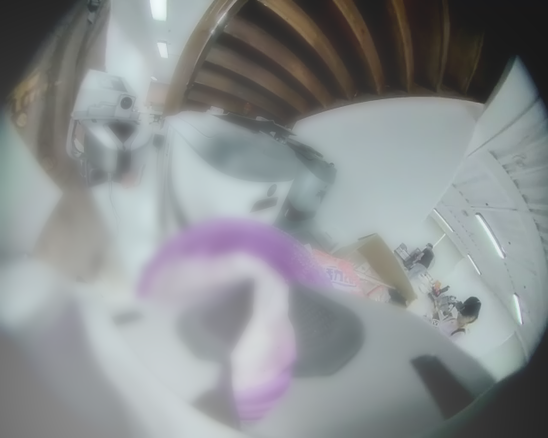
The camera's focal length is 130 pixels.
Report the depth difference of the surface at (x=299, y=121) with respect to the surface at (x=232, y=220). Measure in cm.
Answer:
123.9 centimetres
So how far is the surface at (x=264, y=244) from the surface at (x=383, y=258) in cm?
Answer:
89.2 centimetres
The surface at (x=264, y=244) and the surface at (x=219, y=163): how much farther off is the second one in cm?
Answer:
14.6 centimetres
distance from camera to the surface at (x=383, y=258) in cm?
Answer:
65.6 centimetres
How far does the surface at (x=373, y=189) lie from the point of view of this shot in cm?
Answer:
98.3 centimetres
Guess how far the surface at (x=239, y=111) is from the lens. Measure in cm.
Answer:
122.2 centimetres
